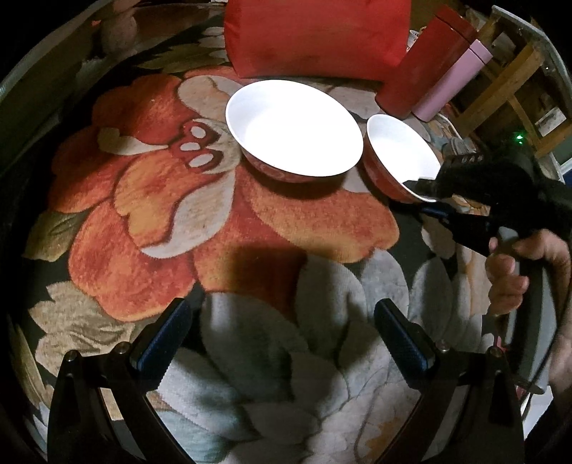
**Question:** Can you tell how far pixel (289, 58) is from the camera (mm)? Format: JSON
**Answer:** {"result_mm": 207}

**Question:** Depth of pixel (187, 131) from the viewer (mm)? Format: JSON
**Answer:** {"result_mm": 183}

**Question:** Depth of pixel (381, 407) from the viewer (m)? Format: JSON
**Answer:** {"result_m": 0.149}

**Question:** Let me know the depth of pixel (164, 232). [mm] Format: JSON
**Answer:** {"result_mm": 151}

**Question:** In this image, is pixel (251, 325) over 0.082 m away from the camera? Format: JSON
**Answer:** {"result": true}

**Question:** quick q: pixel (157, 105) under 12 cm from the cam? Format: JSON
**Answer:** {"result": false}

